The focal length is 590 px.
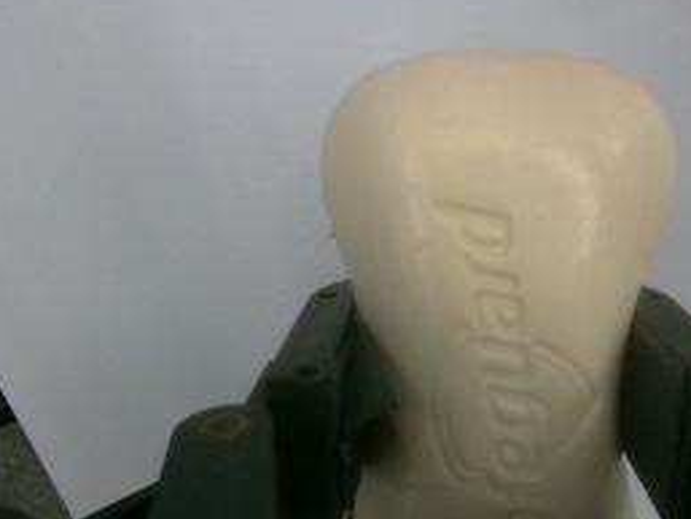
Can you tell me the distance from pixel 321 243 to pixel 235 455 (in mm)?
100

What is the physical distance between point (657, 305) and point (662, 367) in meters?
0.018

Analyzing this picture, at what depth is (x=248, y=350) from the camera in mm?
164

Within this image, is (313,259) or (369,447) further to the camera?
(313,259)

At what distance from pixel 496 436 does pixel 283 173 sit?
102 millimetres

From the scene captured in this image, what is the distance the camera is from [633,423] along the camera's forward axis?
0.255 feet

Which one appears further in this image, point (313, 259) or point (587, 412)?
point (313, 259)

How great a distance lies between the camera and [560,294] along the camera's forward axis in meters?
0.073

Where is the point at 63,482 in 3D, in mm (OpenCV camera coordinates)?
(-77, 62, 171)

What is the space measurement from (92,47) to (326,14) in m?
0.060

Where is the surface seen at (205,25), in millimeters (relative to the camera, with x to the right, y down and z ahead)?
(-35, -60, 158)

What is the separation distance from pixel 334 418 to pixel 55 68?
5.24 inches

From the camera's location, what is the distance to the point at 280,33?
0.515 ft

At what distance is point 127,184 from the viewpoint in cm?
16.2

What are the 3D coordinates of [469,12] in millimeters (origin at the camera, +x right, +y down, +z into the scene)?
(33, -65, 153)

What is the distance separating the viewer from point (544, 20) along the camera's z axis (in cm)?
15.1

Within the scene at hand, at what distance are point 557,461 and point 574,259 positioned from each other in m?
0.027

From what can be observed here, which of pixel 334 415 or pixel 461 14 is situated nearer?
pixel 334 415

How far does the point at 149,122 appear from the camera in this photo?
16.1 cm

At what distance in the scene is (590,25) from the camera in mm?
150

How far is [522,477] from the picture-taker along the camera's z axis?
75mm
